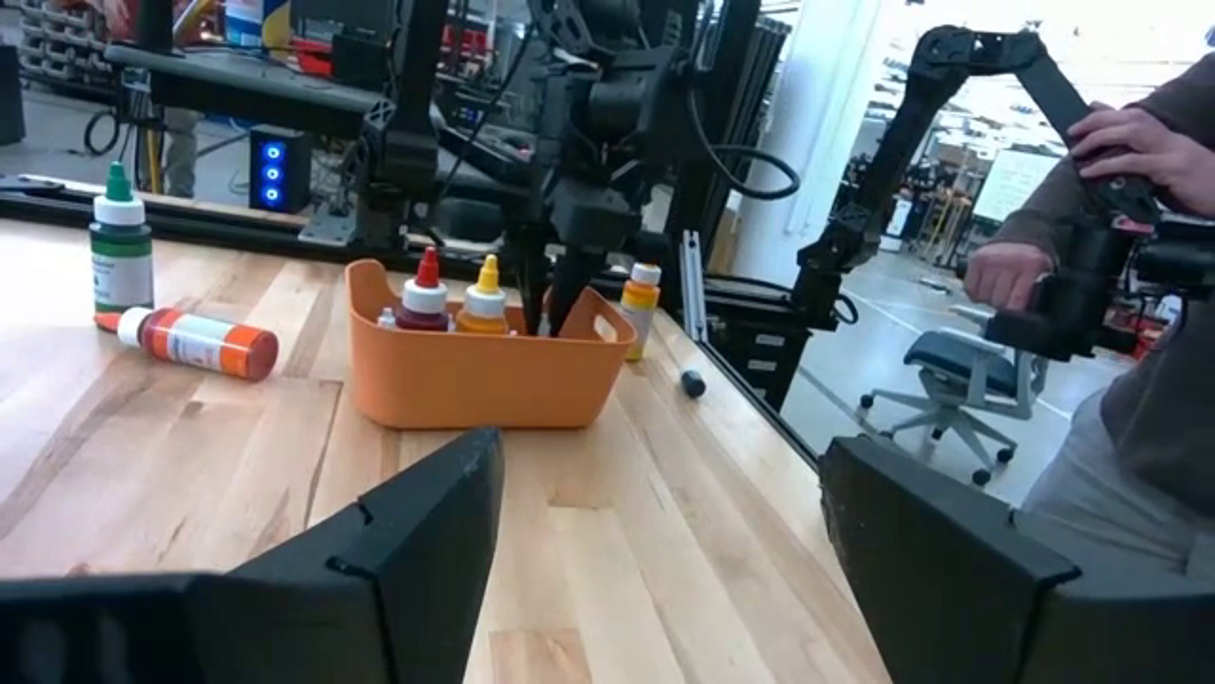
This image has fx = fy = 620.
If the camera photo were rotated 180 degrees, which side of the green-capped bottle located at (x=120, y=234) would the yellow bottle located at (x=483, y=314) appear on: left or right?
left
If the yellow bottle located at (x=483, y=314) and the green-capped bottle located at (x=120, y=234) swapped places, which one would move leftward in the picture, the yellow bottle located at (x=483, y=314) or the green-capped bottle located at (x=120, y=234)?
the yellow bottle
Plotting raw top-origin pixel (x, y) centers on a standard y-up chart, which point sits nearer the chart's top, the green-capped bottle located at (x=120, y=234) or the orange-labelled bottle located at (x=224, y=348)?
the orange-labelled bottle
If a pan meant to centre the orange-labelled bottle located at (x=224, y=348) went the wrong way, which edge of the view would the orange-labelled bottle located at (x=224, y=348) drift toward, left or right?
left
